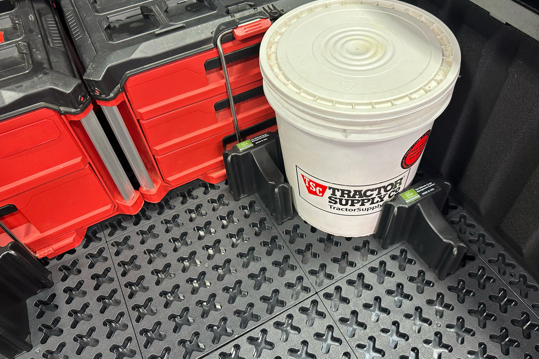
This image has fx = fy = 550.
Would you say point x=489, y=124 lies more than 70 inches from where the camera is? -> no
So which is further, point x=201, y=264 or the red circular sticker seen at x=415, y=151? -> point x=201, y=264
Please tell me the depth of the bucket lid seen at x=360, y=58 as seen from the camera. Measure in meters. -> about 0.86 meters
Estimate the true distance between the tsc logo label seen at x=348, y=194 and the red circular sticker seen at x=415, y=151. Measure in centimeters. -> about 13 centimeters
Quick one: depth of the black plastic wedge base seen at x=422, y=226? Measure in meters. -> about 0.98 meters
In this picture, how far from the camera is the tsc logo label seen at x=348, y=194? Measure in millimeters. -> about 929 millimeters
